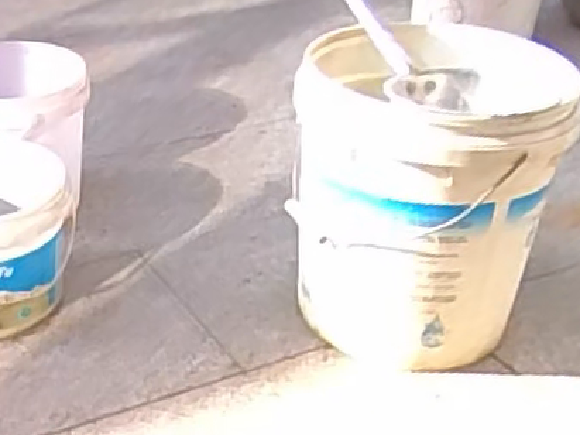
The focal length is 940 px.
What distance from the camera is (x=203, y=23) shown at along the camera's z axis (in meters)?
2.272

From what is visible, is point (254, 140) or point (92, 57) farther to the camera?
point (92, 57)

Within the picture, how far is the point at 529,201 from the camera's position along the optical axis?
43.05 inches

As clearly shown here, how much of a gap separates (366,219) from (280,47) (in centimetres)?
130.3

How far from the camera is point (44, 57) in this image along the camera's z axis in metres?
1.423

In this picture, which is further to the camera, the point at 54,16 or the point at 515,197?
the point at 54,16

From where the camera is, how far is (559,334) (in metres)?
1.290

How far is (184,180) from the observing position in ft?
5.179

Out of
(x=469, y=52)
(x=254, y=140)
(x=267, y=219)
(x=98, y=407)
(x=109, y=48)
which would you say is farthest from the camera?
(x=109, y=48)

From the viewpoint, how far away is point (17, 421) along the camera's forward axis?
1024mm

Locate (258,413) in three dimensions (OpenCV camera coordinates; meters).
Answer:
(-0.036, 0.225, 1.085)

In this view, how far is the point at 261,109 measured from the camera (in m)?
1.876

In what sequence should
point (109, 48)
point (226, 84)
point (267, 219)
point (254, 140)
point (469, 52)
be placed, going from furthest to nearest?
point (109, 48), point (226, 84), point (254, 140), point (267, 219), point (469, 52)

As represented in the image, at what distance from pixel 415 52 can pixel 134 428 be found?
60.8 centimetres

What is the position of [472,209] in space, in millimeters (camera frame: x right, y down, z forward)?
(197, -9, 1058)

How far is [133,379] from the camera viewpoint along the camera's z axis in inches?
43.96

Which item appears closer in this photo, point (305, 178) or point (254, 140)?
point (305, 178)

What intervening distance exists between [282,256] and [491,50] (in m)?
0.413

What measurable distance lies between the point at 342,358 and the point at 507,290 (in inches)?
8.46

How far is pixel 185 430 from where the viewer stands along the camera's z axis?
1044 millimetres

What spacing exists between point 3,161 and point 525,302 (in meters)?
0.744

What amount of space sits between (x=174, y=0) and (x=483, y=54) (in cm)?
156.7

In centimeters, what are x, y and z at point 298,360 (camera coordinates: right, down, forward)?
(1.0, 17.8, 117.6)
